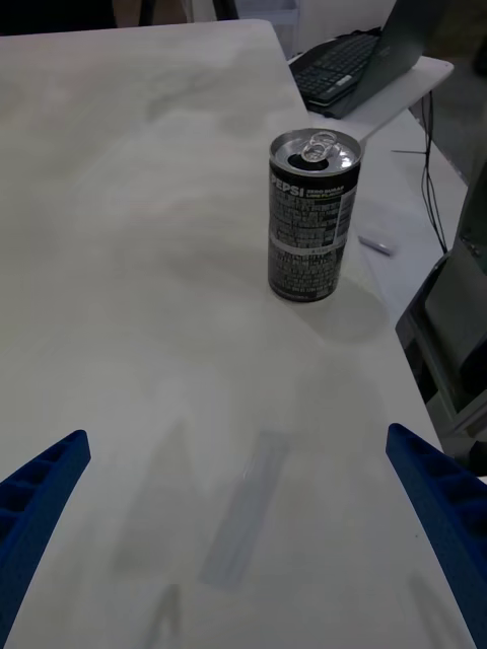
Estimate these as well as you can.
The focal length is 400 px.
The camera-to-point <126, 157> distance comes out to 43.8 cm.
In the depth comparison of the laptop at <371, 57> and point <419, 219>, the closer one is the laptop at <371, 57>.
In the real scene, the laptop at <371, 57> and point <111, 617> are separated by 89.9 cm, point to point.
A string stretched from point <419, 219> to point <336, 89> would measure 91.9 cm.
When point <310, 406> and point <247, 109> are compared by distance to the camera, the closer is point <310, 406>.
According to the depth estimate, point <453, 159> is 191.9 cm from the camera.
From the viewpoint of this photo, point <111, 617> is 17.7 cm away.
